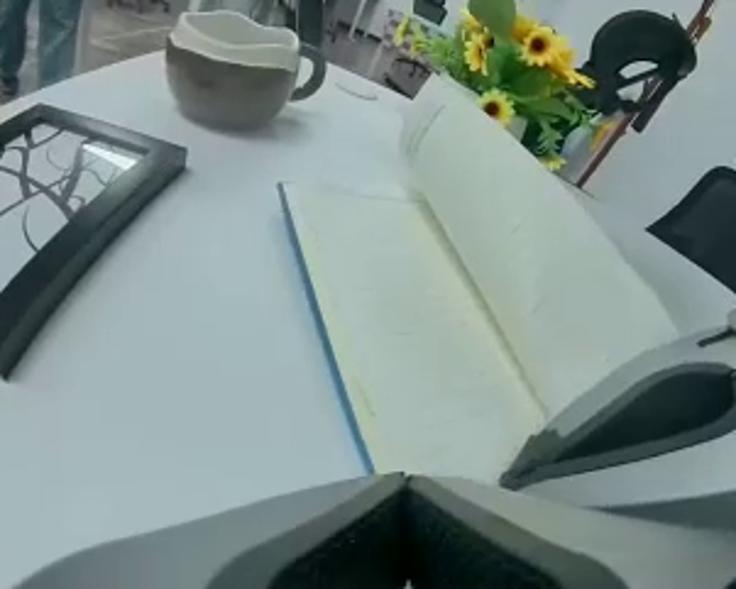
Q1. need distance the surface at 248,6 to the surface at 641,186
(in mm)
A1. 2095 mm

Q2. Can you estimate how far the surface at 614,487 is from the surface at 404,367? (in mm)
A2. 98 mm

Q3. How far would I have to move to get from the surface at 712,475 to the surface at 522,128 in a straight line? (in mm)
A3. 362 mm

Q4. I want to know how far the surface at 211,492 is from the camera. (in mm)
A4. 104 mm

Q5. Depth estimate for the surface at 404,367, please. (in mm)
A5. 162 mm

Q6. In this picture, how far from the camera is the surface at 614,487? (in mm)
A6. 80 mm

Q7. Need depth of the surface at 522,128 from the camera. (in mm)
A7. 339 mm

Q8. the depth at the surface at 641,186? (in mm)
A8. 1520 mm

